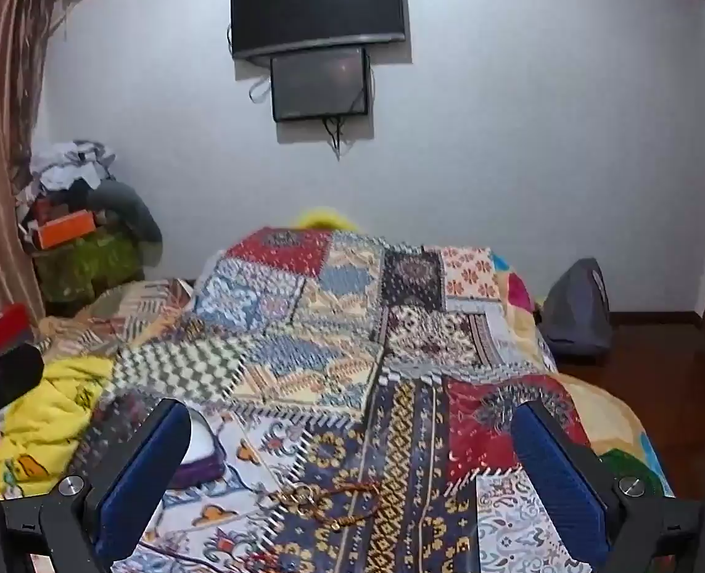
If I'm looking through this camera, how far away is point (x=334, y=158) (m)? 1.55m
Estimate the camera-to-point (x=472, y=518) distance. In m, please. 0.25m
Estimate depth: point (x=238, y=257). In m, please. 0.88m
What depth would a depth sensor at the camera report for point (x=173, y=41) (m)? 1.40m
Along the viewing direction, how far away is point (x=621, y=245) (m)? 1.49m
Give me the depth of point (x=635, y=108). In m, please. 1.24m
